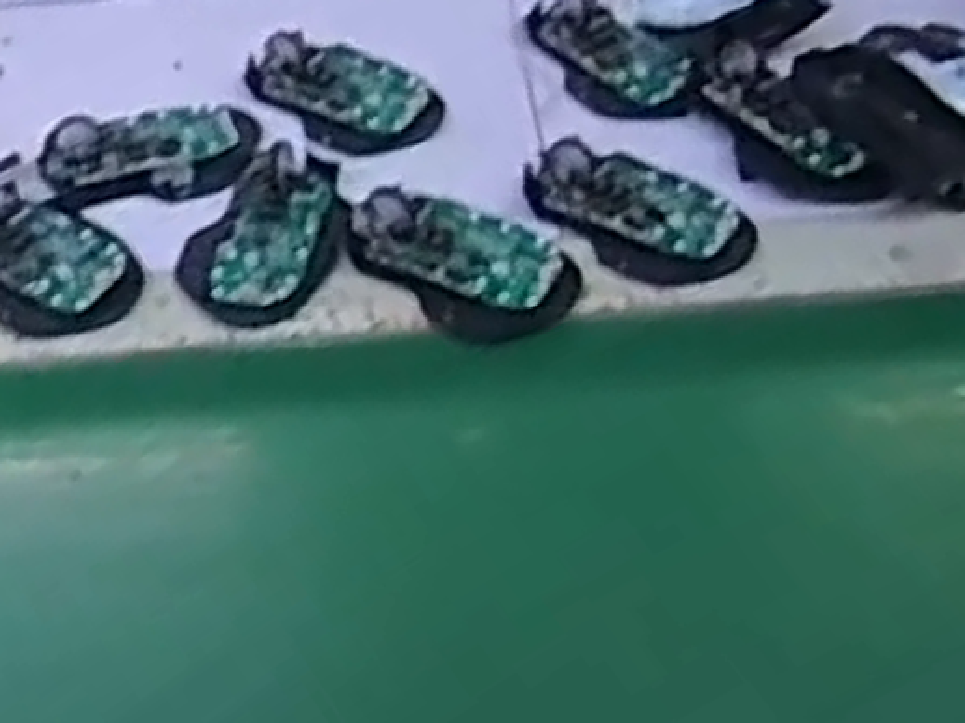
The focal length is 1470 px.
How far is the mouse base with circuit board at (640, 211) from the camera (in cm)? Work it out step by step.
Endpoints: (523, 172), (747, 262)
Real size ≈ 11.9 cm
Apparent size = √((747 − 523)² + (262 − 172)²) = 241 px
Distance from the camera = focal length × real size ÷ apparent size = 1470 × 11.9 ÷ 241 = 72.6 cm
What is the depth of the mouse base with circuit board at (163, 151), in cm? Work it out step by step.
Endpoints: (35, 163), (259, 145)
Real size ≈ 11.9 cm
Apparent size = √((259 − 35)² + (163 − 145)²) = 225 px
Distance from the camera = focal length × real size ÷ apparent size = 1470 × 11.9 ÷ 225 = 77.7 cm
